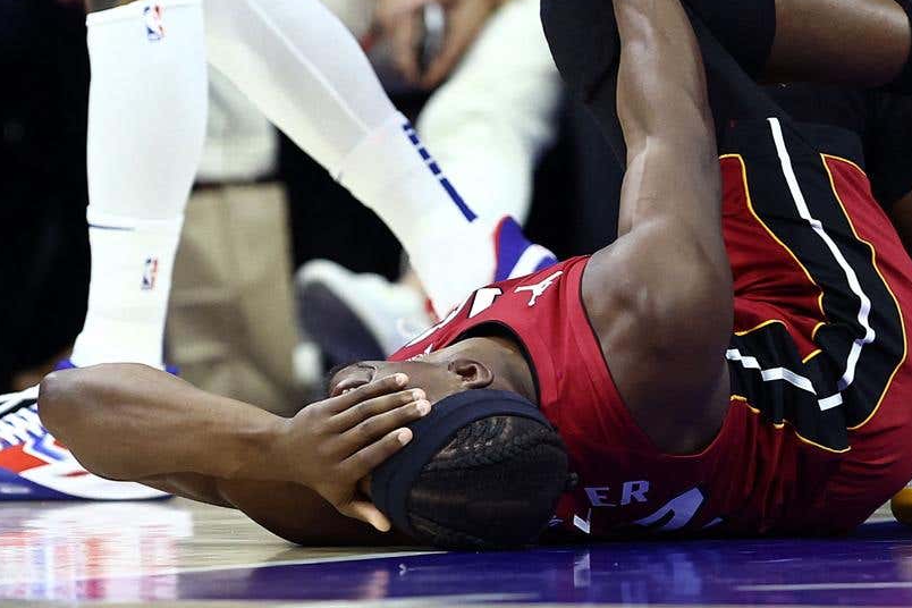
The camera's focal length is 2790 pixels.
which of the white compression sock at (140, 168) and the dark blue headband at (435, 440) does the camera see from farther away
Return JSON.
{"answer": "white compression sock"}
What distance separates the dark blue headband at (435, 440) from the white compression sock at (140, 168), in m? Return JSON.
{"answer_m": 0.852}
